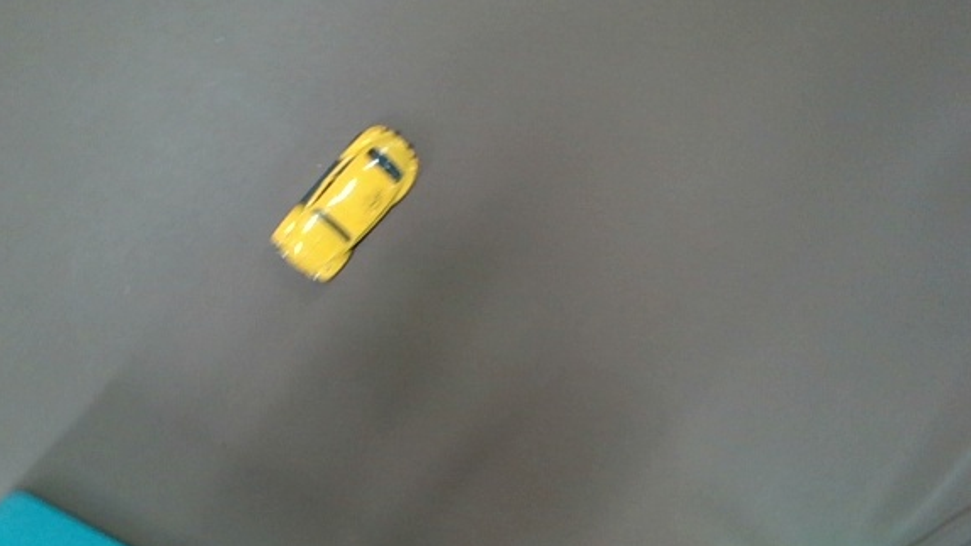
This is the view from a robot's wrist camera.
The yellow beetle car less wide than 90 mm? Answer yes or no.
yes
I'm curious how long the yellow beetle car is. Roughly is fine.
102 mm
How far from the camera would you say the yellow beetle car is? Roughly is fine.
382 mm
